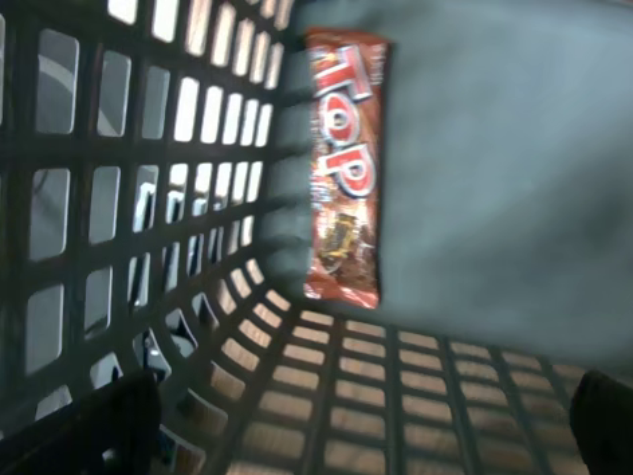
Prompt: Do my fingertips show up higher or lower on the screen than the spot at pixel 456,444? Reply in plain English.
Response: The fingertips are higher in the picture.

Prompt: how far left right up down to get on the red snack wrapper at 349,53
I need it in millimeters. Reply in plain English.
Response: Move 7 millimeters to the left and 59 millimeters up.

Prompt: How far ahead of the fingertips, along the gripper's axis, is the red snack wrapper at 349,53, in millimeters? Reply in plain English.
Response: Approximately 212 millimeters.

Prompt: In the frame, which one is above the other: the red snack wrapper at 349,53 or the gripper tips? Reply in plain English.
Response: The red snack wrapper at 349,53 appears above the gripper tips in the frame.

